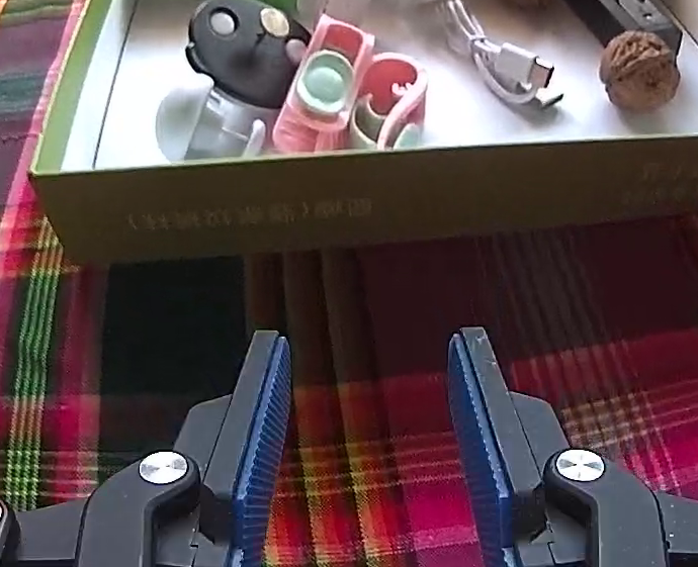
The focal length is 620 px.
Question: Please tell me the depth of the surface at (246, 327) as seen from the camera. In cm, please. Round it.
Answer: about 15 centimetres

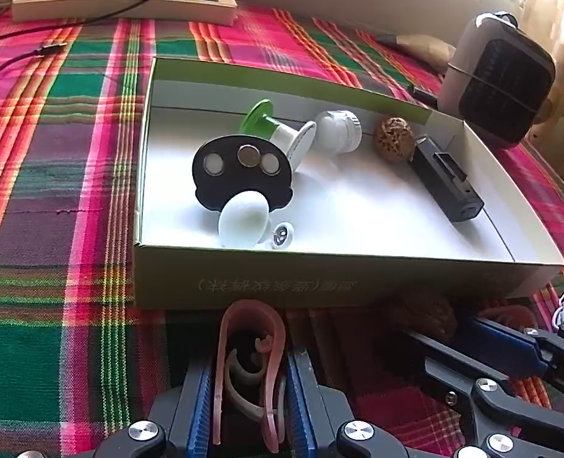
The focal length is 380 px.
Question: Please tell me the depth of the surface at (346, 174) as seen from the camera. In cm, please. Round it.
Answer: about 22 centimetres

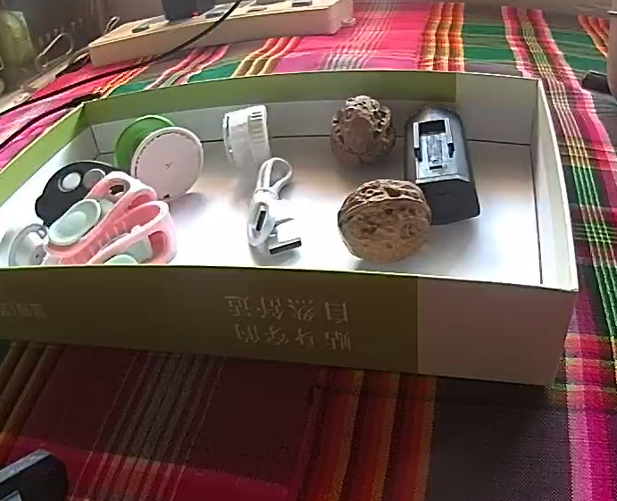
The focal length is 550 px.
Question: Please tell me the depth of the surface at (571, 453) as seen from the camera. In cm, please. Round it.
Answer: about 12 centimetres

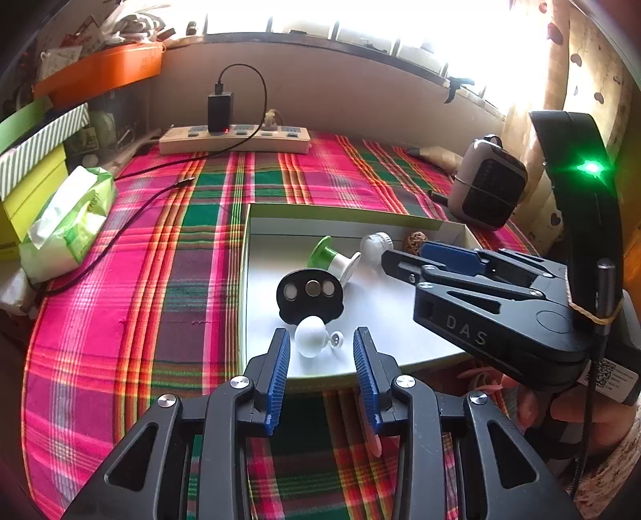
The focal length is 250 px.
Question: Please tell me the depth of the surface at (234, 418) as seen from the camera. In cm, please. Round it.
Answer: about 6 centimetres

